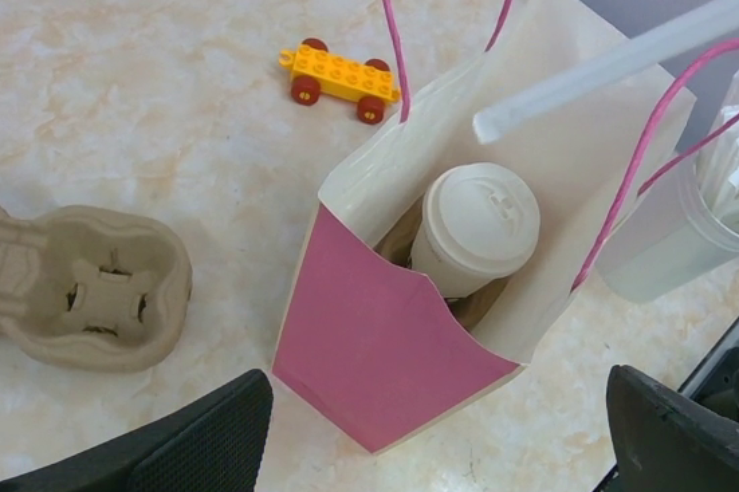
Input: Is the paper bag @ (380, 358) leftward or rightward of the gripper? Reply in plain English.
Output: Should be left.
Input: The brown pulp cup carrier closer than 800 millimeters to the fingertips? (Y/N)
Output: Y
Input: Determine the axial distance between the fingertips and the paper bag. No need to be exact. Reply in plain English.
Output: 95 millimeters more.
